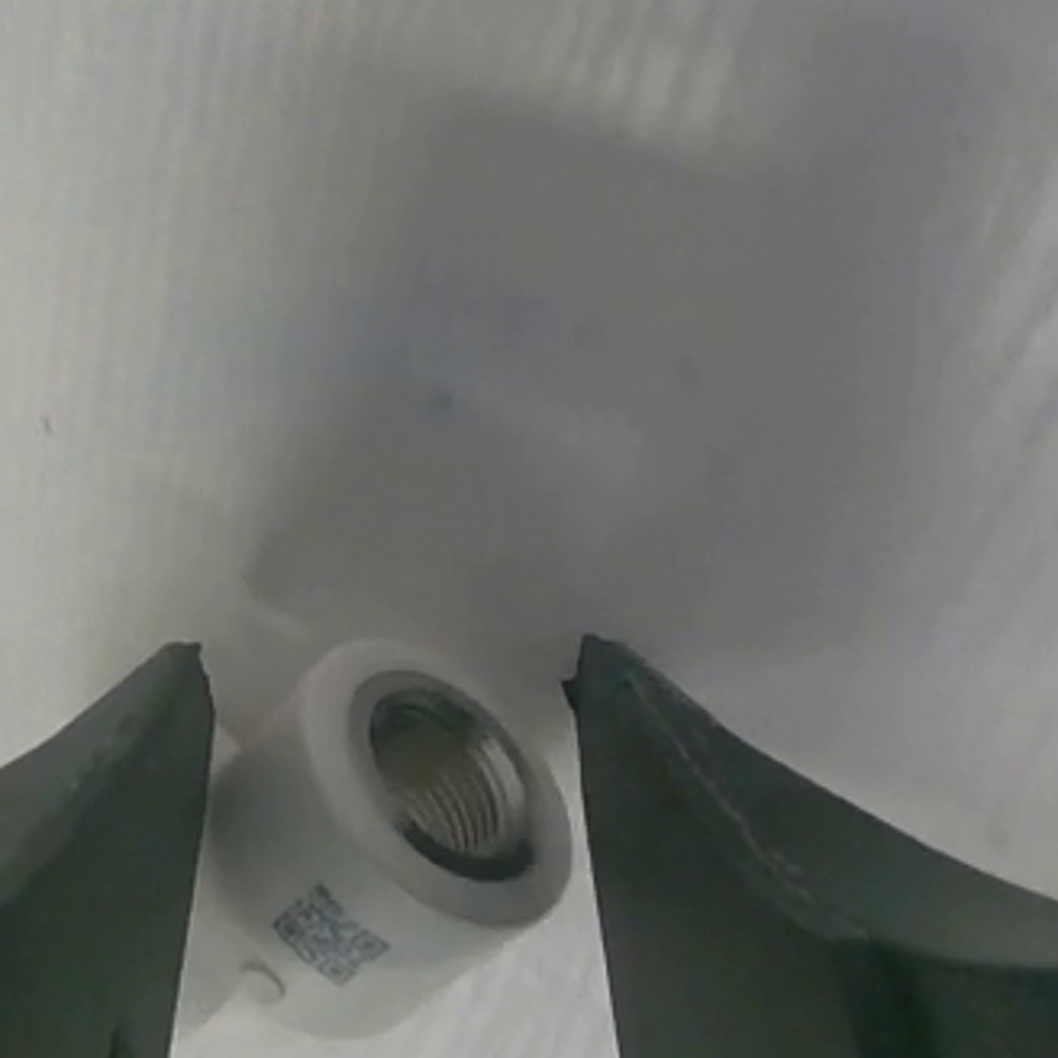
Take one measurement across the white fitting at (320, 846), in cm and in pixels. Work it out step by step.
Real span ≈ 3.3 cm
Edges: (239, 750), (441, 989)
Apparent span = √((441 − 239)² + (989 − 750)²) = 313 px
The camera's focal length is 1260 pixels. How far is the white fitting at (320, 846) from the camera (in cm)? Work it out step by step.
Depth = focal length × real span ÷ apparent span = 1260 × 3.3 ÷ 313 = 13.3 cm
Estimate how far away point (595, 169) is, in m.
0.13
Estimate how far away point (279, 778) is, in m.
0.13
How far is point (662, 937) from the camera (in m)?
0.10
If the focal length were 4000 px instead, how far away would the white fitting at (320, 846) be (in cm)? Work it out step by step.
Depth = focal length × real span ÷ apparent span = 4000 × 3.3 ÷ 313 = 42.2 cm
